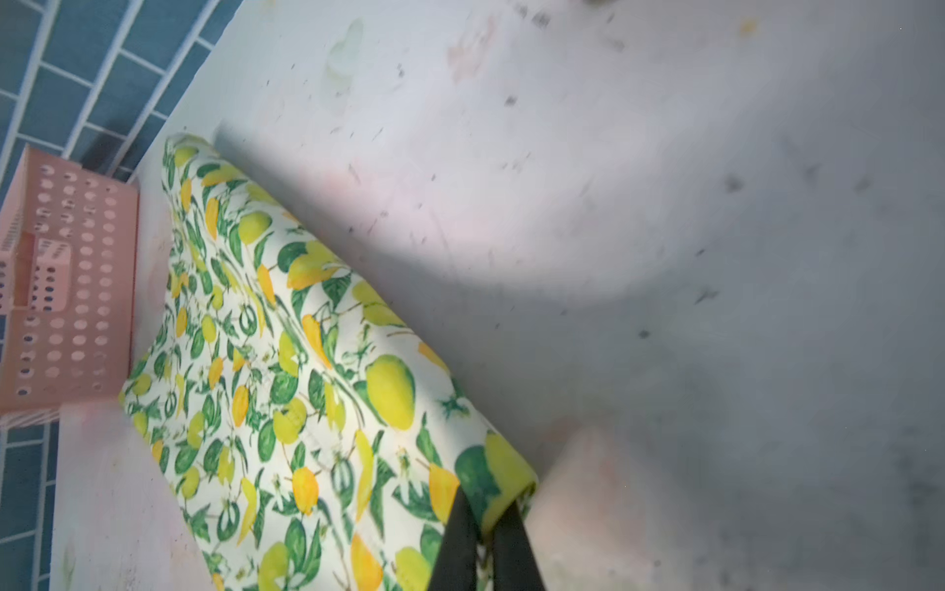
**how far left or right do the fingers have to go to be in line with the fabric at x=313, y=429
(in mm)**
left 87 mm

**What distance is the fabric at x=313, y=429 from the camera at? (in mm)**
around 176 mm

